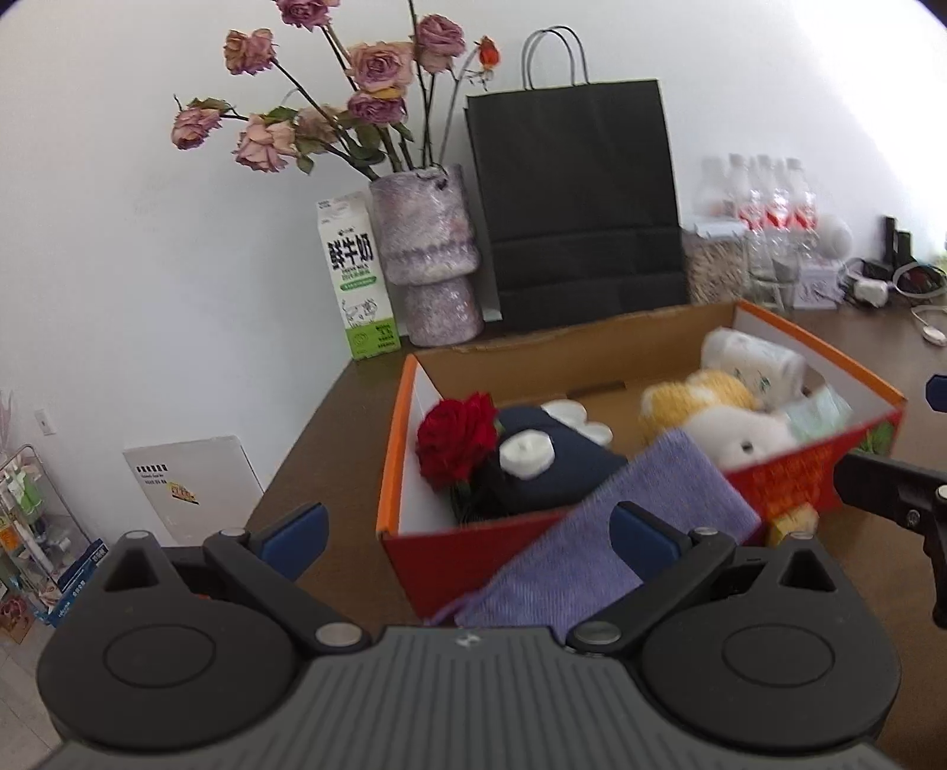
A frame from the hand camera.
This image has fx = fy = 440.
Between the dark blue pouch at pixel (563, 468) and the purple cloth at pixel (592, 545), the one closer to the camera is the purple cloth.
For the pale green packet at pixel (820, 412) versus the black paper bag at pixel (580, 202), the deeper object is the black paper bag.
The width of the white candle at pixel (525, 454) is 30 millimetres.
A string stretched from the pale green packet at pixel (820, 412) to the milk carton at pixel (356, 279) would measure 556 millimetres.
